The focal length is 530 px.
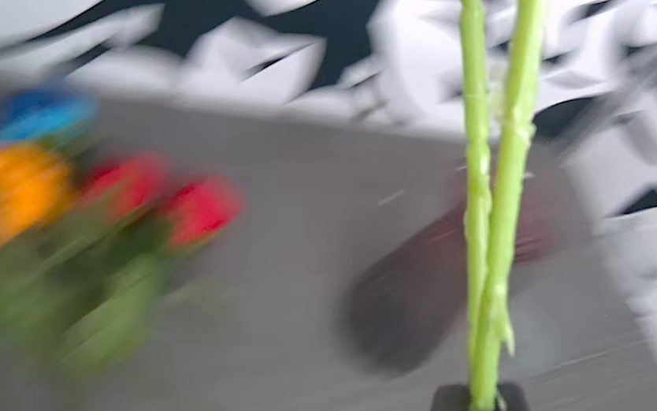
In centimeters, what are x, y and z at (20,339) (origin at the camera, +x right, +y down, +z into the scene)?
(-20.0, 8.0, 44.8)

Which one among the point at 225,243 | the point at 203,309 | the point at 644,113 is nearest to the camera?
the point at 203,309

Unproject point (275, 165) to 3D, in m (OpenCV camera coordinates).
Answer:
(-0.051, -0.044, 0.608)

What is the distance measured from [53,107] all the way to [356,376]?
13.84 inches

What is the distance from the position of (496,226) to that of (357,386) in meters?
0.462

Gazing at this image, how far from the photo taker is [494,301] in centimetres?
8.4

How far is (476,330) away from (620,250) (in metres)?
0.841

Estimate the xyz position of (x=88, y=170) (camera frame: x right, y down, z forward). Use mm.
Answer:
(-197, -34, 527)

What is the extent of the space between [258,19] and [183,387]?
0.340 meters

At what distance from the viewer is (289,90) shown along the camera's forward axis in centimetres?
68.6

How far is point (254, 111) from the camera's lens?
634 mm

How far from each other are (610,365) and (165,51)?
2.100 feet

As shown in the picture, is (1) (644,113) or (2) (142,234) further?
(1) (644,113)

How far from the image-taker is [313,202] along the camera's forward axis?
1.977 ft

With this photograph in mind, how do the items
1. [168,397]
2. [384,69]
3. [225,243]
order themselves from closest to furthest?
[168,397]
[225,243]
[384,69]

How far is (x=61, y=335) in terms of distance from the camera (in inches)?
17.77

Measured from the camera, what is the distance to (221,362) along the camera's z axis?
1.598 feet

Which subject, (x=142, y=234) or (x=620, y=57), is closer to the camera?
(x=142, y=234)

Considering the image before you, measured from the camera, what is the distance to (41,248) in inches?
17.62

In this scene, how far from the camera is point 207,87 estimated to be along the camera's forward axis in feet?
2.161

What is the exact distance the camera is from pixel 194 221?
487mm

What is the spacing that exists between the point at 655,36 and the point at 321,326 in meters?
0.652

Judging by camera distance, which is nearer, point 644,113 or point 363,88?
point 363,88
